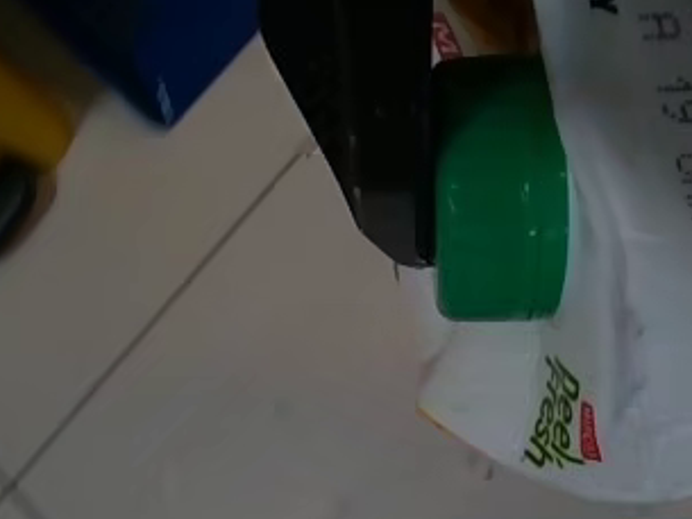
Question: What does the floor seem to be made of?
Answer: Pale, smooth tiles

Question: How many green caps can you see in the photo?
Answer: There is one green cap.

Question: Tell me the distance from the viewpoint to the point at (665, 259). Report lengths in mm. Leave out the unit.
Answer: 76

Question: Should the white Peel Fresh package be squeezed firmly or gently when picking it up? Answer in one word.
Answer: Gently

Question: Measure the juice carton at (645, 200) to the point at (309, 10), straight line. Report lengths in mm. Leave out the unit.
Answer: 31

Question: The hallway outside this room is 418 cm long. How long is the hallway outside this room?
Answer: The hallway is 418 cm long.

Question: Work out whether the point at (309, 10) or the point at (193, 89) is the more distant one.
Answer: point at (193, 89)

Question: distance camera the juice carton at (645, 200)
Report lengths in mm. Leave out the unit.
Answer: 74

